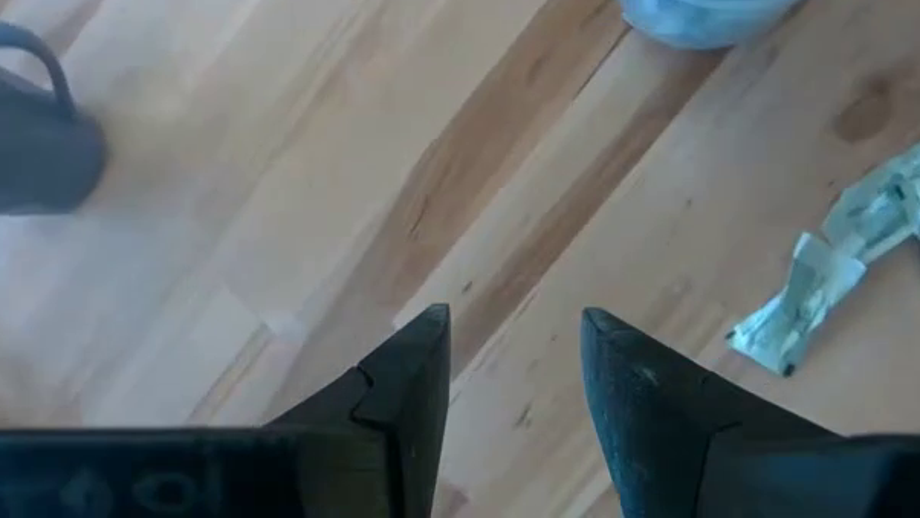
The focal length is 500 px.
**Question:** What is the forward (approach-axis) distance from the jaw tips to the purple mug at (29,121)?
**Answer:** 0.158 m

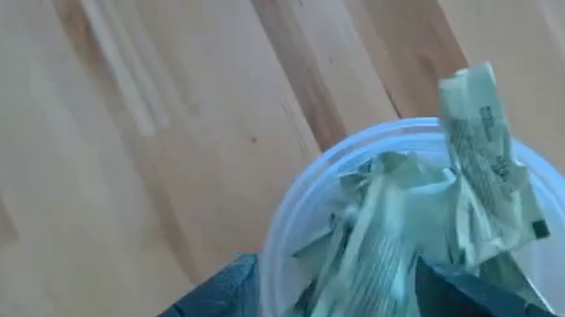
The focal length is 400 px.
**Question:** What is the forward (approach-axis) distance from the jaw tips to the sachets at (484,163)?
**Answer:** 0.022 m

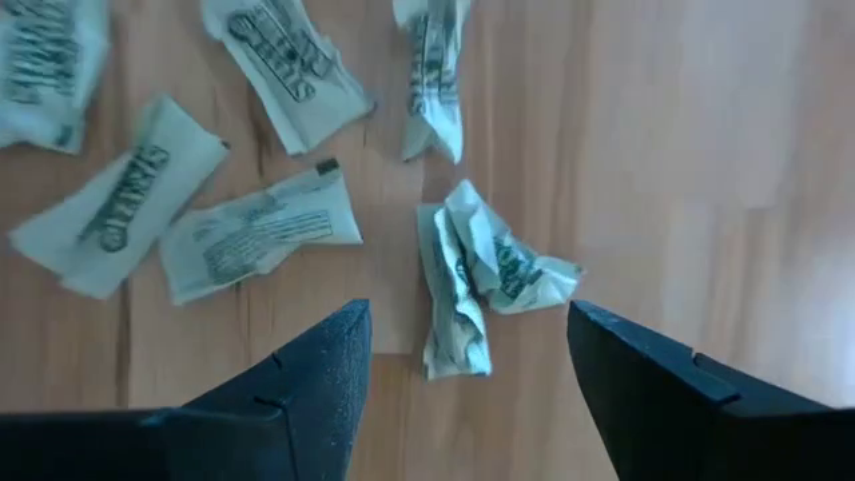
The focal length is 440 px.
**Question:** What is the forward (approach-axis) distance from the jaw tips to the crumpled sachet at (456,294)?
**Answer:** 0.020 m

